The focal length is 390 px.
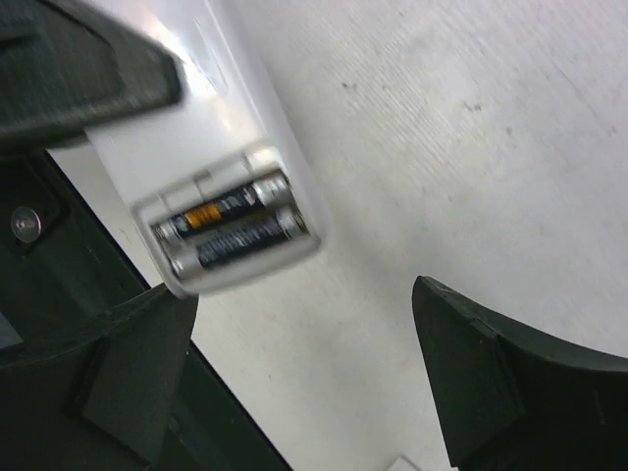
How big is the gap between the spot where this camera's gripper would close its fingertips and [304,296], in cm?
13.5

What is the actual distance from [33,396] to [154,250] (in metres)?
0.056

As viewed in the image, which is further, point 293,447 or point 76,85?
point 293,447

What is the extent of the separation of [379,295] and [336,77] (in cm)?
15.1

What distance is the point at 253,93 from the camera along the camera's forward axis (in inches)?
3.84

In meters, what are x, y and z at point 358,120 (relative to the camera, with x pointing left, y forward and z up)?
(-0.031, 0.257, 0.076)

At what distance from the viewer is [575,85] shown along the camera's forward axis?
228 mm

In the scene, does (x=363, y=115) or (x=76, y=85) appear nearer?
(x=76, y=85)

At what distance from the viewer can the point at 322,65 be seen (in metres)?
0.258

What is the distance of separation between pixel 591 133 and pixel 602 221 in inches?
2.10

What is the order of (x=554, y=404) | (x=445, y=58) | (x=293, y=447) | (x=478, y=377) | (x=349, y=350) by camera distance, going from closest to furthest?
(x=554, y=404) → (x=478, y=377) → (x=445, y=58) → (x=349, y=350) → (x=293, y=447)

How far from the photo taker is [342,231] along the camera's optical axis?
0.269m

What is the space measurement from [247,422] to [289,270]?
0.131 metres

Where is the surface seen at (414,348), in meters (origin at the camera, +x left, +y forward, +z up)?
(-0.071, 0.269, -0.080)

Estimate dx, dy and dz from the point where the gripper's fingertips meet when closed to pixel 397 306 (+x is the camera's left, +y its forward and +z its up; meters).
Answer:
(-0.062, 0.118, -0.031)

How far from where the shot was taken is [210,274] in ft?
0.360

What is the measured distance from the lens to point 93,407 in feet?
0.256

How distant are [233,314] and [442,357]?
0.207 m

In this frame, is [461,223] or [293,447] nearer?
[461,223]

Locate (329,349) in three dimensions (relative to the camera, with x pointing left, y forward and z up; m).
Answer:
(-0.013, 0.283, -0.085)

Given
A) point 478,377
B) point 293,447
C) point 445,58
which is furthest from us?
point 293,447

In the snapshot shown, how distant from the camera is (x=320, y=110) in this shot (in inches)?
10.31

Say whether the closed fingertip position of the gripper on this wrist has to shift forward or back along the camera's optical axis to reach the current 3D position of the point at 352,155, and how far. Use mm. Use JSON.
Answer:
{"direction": "forward", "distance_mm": 112}

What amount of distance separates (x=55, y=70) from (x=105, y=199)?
0.237 meters

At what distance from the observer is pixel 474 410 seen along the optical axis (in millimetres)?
95

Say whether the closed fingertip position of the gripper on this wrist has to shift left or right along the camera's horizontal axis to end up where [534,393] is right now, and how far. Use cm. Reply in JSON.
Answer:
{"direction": "right", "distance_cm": 4.3}

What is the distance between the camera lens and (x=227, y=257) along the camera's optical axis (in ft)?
0.349
